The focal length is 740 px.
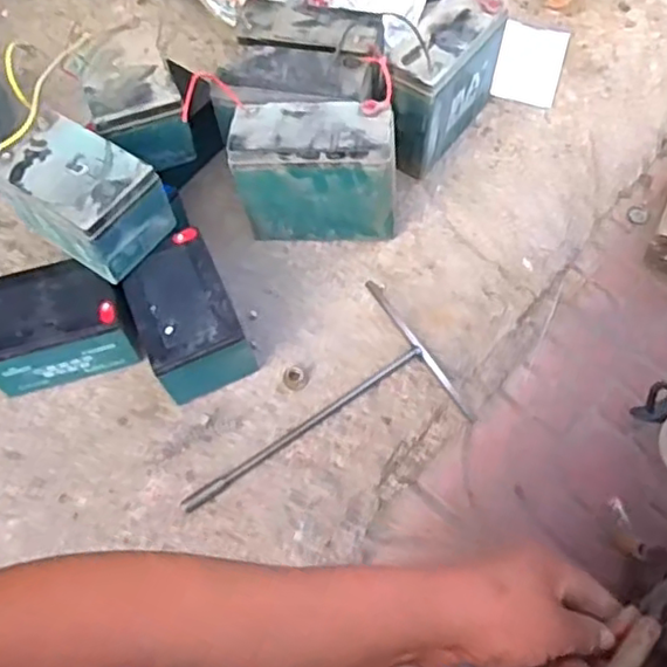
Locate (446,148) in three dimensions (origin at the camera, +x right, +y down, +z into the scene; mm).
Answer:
(152, -250, 974)

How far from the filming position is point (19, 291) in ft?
2.556

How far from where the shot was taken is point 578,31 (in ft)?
3.545

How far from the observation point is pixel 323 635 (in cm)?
40.4

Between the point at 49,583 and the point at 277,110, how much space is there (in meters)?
0.589

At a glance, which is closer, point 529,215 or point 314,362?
point 314,362

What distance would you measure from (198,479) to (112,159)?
13.24 inches

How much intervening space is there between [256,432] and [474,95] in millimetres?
518

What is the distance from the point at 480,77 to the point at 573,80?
197 millimetres

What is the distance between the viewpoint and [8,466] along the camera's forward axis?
0.790 metres

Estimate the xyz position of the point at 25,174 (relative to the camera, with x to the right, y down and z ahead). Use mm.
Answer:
(-308, -160, 735)

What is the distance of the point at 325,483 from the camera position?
2.553 ft

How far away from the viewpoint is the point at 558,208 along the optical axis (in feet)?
3.043

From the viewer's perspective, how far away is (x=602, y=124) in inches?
39.26

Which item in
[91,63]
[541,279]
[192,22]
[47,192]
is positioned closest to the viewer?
[47,192]

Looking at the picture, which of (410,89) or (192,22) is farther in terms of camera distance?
(192,22)

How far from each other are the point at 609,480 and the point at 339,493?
11.34 inches

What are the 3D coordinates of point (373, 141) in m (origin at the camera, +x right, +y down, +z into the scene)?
(0.043, -0.205, 0.770)

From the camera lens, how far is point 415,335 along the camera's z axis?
32.94 inches

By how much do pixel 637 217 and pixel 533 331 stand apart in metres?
0.239

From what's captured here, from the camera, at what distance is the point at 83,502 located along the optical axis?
0.779 metres

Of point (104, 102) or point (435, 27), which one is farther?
point (435, 27)

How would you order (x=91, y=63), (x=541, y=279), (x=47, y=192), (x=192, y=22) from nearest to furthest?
(x=47, y=192) < (x=91, y=63) < (x=541, y=279) < (x=192, y=22)
